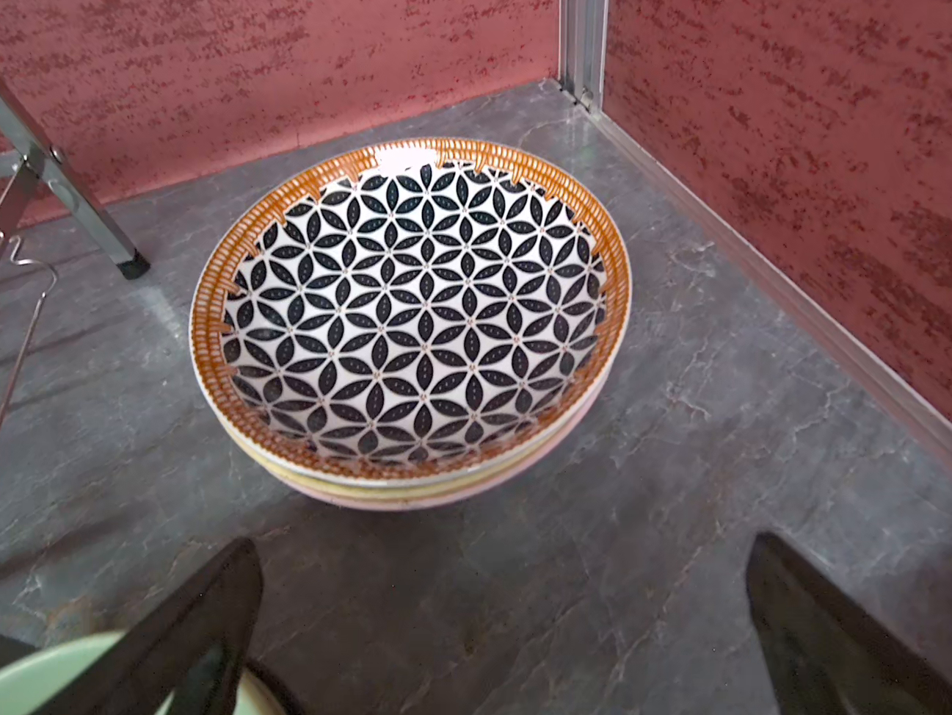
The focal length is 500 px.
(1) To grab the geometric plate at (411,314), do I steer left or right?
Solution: Left.
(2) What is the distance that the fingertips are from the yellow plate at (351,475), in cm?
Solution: 9.2 cm.
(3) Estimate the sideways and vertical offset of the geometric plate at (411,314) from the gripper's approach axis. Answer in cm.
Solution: Left 4.1 cm, then down 4.2 cm.
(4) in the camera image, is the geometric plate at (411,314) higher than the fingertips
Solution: Yes.
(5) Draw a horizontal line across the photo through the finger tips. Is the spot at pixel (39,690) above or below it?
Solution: Below.
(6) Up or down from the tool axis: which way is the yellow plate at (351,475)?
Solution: Down.
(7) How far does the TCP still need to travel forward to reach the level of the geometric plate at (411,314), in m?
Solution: 0.164 m.
